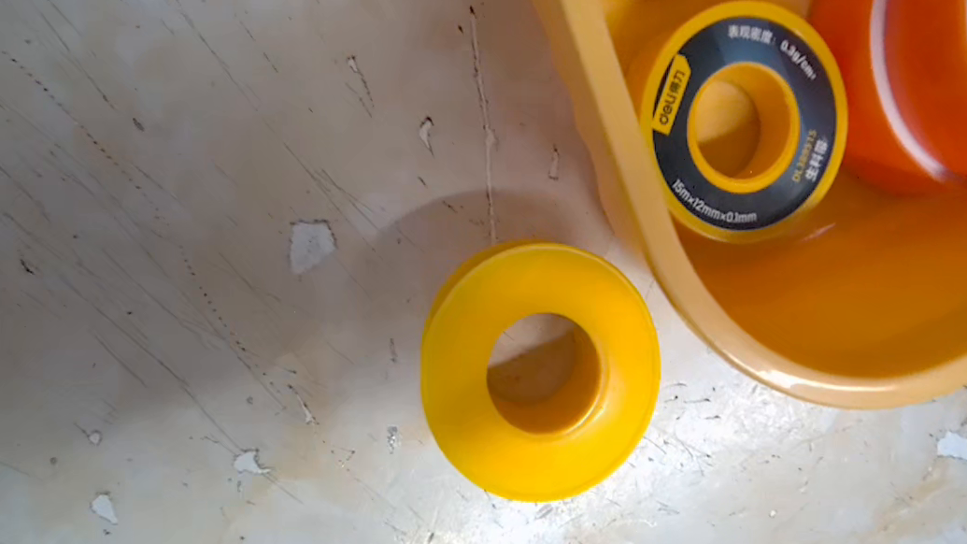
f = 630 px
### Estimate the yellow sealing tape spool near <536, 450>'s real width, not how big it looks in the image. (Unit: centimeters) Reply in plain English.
In reality, the yellow sealing tape spool near <536, 450> is 5.6 centimeters wide.

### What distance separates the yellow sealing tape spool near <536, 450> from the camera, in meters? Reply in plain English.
The camera sees the yellow sealing tape spool near <536, 450> at a depth of 0.146 meters.

